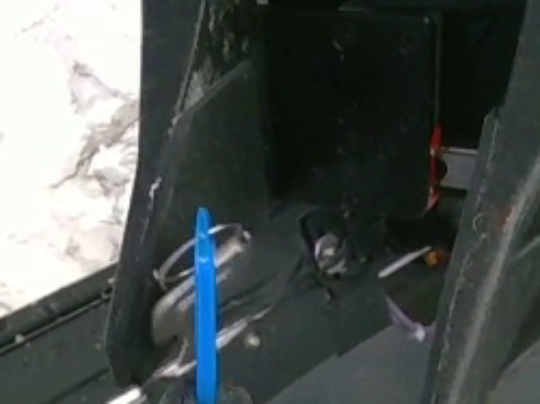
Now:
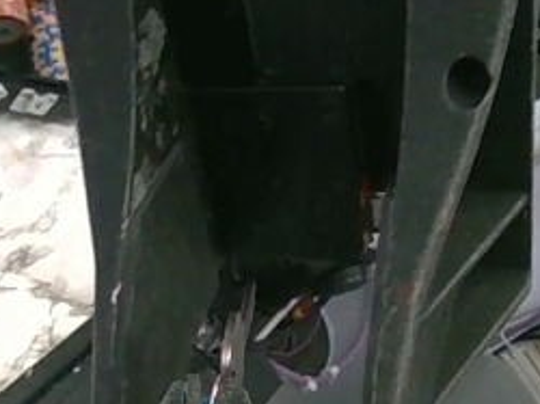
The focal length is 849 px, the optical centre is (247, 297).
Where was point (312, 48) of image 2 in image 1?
moved
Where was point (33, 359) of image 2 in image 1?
hidden
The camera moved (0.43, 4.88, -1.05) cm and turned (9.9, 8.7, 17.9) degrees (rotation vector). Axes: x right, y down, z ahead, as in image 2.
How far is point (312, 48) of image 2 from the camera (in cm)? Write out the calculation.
Same point in image 1: it moved, so can't triangulate
Estimated depth ≈ 18.5 cm
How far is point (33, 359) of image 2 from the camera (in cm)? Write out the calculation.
Same point in image 1: hidden, so can't triangulate
Estimated depth ≈ 57.3 cm
